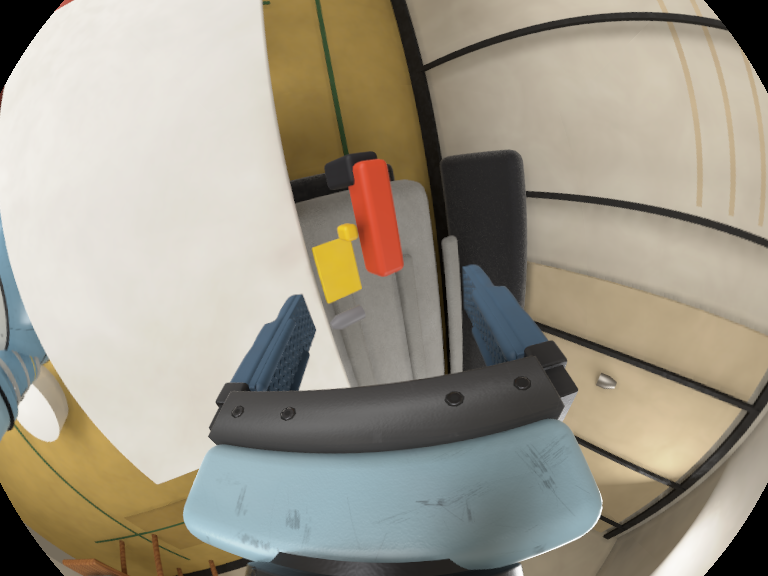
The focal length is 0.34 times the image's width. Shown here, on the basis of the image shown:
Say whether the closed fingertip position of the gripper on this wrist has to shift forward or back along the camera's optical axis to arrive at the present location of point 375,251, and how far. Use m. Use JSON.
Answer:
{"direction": "forward", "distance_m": 0.187}

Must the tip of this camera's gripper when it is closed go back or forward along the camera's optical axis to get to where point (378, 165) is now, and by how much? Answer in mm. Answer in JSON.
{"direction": "forward", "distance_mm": 150}

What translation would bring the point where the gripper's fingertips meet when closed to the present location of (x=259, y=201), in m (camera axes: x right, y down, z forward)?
(-0.180, -0.132, 0.177)

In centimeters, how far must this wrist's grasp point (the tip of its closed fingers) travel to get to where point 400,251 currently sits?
21.5

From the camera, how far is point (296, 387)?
11.4 centimetres

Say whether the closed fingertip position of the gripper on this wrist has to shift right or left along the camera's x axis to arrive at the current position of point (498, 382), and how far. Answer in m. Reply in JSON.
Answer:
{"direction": "right", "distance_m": 0.028}

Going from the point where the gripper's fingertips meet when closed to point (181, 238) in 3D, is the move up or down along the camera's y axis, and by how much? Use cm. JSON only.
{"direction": "up", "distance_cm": 7.5}

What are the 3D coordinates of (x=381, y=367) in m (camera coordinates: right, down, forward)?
(-0.012, 0.367, 1.159)

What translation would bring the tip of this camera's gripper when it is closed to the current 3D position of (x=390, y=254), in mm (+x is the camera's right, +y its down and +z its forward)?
(8, -53, 195)

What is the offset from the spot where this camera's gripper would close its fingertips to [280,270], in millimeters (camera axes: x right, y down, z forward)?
(-159, -34, 223)

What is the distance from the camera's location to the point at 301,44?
0.916m

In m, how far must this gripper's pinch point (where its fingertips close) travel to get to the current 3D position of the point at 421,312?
1.090

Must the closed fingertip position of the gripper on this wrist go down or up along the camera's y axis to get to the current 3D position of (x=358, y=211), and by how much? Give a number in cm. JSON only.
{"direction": "up", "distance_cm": 10.9}

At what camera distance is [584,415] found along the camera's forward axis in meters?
1.186

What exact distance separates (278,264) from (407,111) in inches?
61.45

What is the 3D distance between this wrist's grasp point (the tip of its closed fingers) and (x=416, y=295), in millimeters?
992

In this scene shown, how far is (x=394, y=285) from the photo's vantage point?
1084 mm

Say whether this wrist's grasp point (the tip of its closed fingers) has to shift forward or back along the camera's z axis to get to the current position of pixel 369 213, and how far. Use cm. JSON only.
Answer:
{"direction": "forward", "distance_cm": 16.6}

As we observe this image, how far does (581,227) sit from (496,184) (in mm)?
482

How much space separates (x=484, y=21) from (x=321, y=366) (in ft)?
5.747
